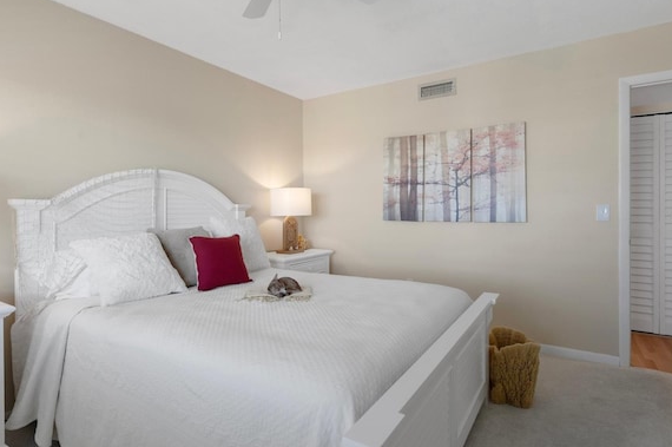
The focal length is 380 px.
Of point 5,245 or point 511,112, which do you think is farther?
point 511,112

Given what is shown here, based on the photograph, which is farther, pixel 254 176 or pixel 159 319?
pixel 254 176

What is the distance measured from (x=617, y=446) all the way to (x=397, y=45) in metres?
2.88

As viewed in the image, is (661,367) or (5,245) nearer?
(5,245)

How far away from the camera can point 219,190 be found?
3.38 meters

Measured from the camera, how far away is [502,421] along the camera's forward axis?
216 centimetres

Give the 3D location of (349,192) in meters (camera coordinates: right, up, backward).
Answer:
(0.15, 0.33, -4.13)

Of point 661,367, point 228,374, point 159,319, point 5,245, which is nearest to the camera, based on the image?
point 228,374

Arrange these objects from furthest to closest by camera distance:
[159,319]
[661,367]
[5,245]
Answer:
1. [661,367]
2. [5,245]
3. [159,319]

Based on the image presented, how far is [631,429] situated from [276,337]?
2.02m

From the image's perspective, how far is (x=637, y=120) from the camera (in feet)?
11.7

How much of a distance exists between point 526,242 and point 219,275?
2.45m

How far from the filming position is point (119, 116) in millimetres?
2660

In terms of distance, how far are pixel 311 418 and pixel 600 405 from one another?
2.15 m

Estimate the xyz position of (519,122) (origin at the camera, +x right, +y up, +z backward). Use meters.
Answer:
(1.54, 0.85, -3.18)

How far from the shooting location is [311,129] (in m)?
4.37

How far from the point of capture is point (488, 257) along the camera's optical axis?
335 centimetres

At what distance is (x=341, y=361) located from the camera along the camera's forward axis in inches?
49.1

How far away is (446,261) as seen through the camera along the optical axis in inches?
140

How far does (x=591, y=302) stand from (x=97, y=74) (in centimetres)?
394

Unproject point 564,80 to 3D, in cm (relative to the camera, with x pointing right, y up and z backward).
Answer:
(181, 113, -300)

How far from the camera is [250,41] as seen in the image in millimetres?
2889

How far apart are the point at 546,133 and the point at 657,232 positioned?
1.56 meters
